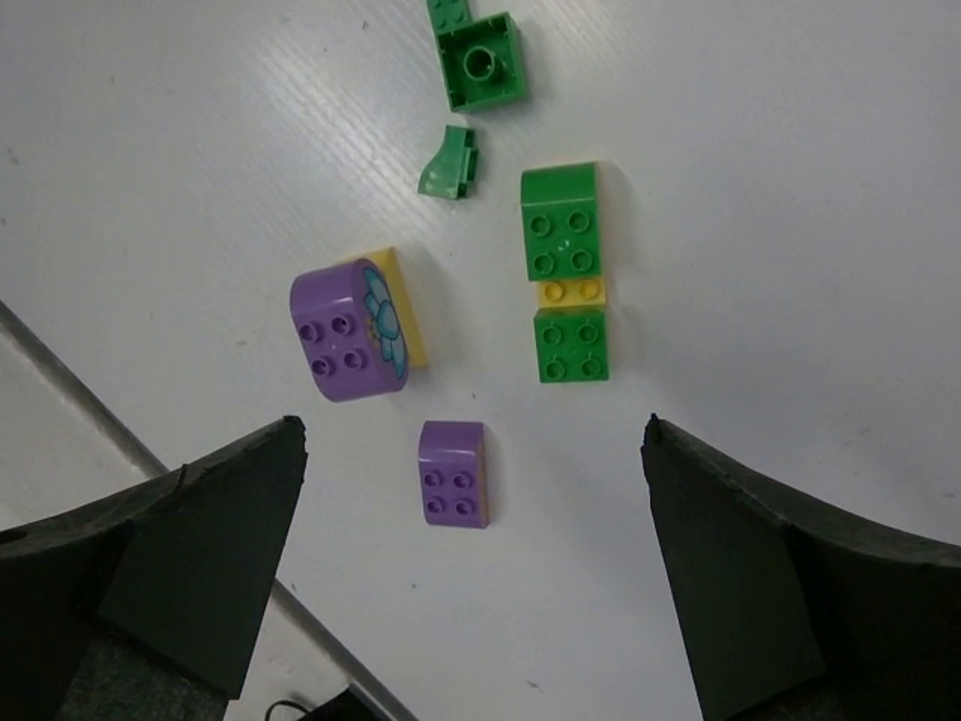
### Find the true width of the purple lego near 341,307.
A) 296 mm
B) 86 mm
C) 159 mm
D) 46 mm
D) 46 mm

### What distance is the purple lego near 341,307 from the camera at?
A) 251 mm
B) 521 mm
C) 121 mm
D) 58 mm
A) 251 mm

